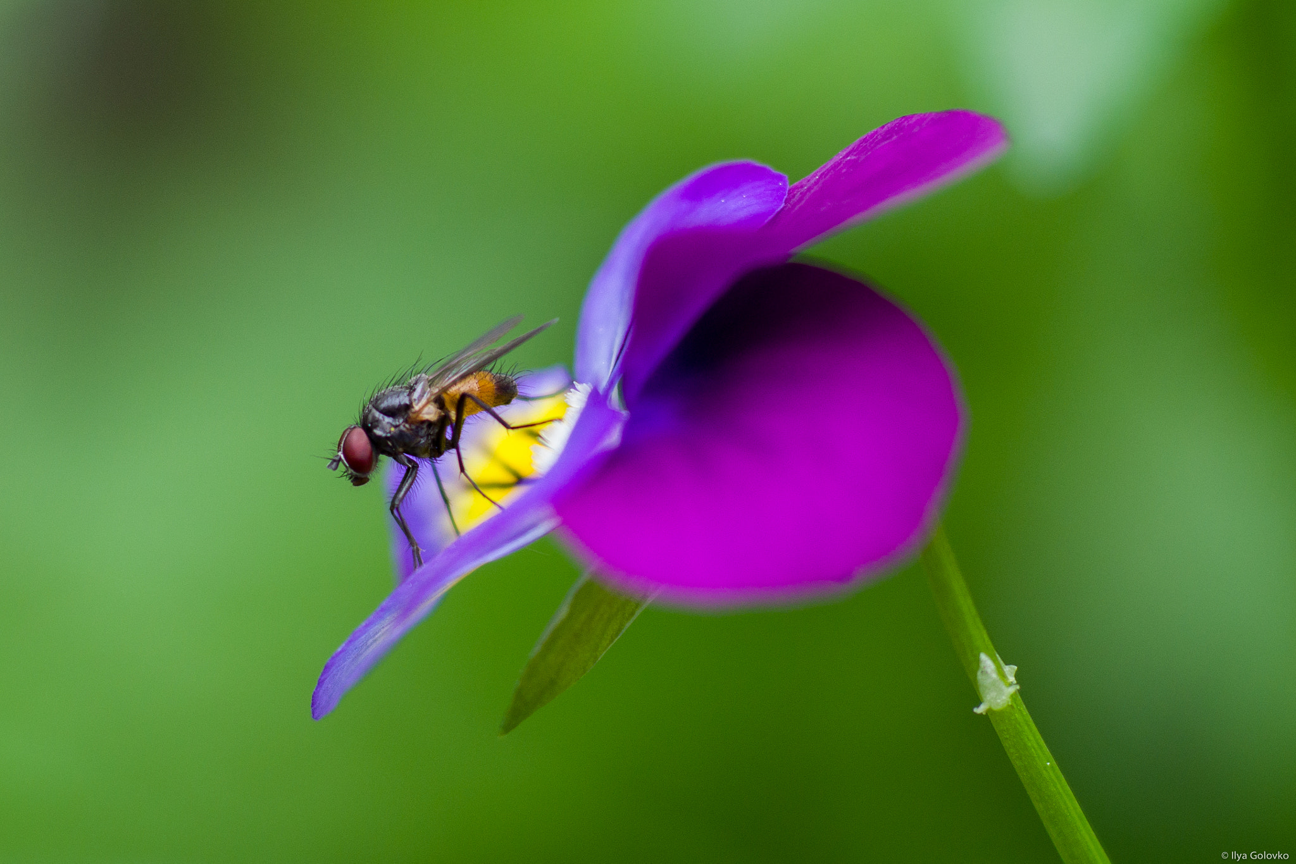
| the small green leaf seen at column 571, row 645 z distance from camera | 4.9 centimeters. |
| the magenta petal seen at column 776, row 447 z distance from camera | 4.4 centimeters. |
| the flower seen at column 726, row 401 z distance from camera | 4.7 centimeters. |
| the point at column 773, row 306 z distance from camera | 4.9 centimeters. |
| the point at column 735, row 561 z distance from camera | 4.1 centimeters. |
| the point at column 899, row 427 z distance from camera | 4.3 centimeters. |
